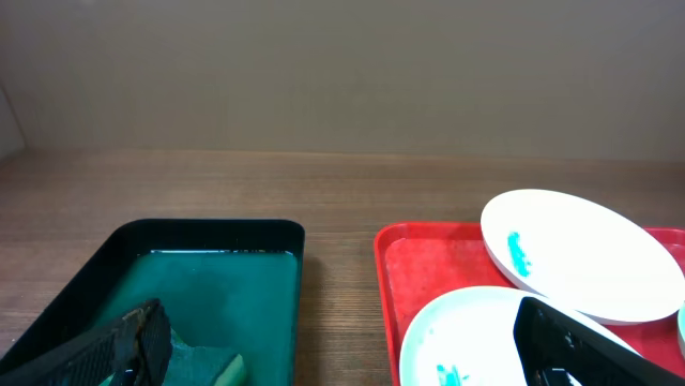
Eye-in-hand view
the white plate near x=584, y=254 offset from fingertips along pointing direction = 9.4 in
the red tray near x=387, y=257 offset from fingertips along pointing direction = 9.1 in
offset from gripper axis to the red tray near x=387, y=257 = right 1.9 in / down 6.0 in
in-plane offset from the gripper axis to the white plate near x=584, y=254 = right 10.4 in / down 6.0 in
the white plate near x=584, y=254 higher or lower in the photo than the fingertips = higher
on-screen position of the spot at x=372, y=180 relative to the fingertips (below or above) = above
